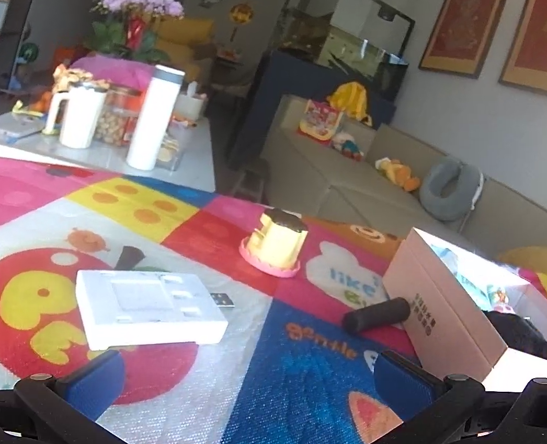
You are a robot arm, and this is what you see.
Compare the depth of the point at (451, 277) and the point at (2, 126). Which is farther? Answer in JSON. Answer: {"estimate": "point at (2, 126)"}
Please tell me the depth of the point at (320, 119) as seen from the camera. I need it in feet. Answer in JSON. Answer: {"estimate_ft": 7.3}
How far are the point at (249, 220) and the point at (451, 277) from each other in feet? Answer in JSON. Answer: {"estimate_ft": 0.7}
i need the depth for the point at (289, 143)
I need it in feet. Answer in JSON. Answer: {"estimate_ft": 6.8}
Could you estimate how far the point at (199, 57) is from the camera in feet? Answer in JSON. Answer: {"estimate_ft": 12.6}
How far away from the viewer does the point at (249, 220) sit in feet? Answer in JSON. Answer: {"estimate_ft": 1.3}
